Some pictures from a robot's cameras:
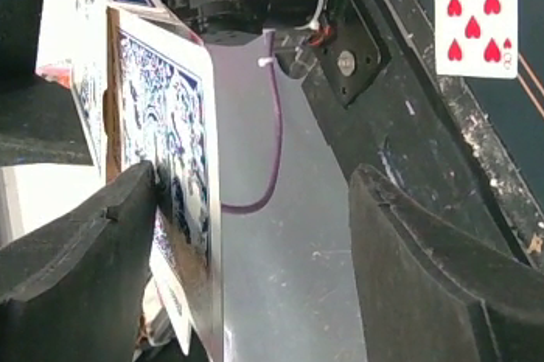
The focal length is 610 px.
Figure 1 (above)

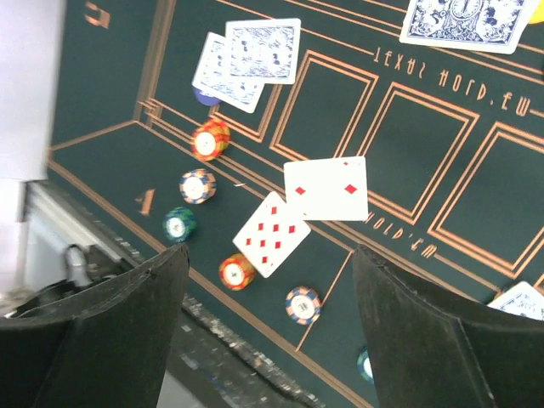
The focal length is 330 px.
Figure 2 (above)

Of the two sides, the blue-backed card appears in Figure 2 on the right.
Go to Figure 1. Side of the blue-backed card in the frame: left.
